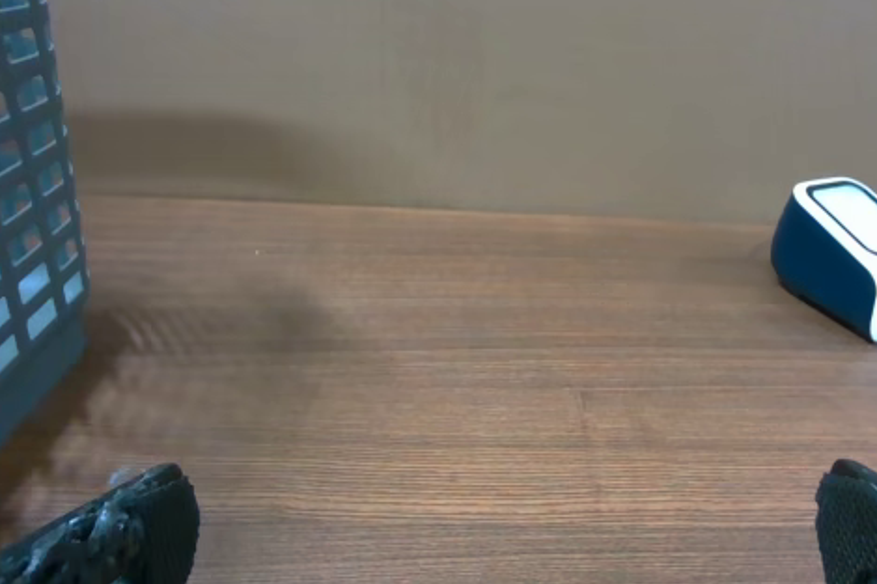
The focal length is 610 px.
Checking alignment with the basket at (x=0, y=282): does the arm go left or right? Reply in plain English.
The side of the gripper that the basket at (x=0, y=282) is on is the left.
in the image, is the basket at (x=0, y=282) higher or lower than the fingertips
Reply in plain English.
The basket at (x=0, y=282) is higher in the image.
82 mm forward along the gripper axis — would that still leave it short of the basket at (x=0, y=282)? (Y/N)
Y
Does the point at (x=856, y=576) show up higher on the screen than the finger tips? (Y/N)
N.
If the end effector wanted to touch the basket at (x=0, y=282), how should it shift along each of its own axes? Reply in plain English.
The TCP reaches the basket at (x=0, y=282) after a tool-frame translation of 245 mm left, 55 mm down and 188 mm forward.
